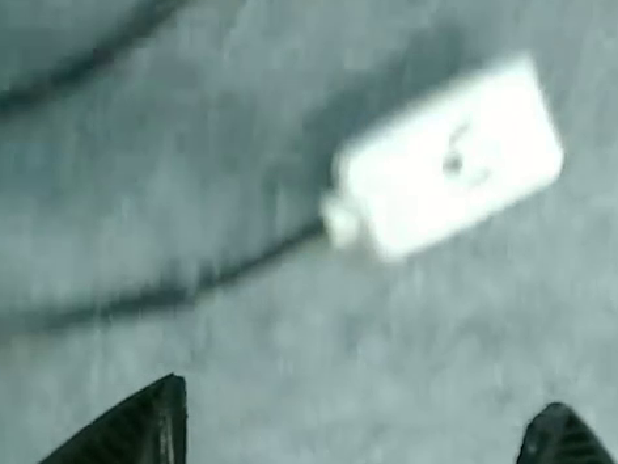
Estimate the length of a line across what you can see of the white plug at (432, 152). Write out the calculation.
True size ≈ 3.3 cm
Opposite edges: (409, 107), (471, 225)
Size in the image = √((471 − 409)² + (225 − 107)²) = 133 px
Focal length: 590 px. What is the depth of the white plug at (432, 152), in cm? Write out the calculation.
Depth = focal length × true size / size in the image = 590 × 3.3 / 133 = 14.6 cm
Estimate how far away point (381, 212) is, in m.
0.15
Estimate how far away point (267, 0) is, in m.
0.15
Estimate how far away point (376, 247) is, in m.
0.16
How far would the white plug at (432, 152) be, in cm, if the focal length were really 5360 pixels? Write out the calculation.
Depth = focal length × true size / size in the image = 5360 × 3.3 / 133 = 133.0 cm
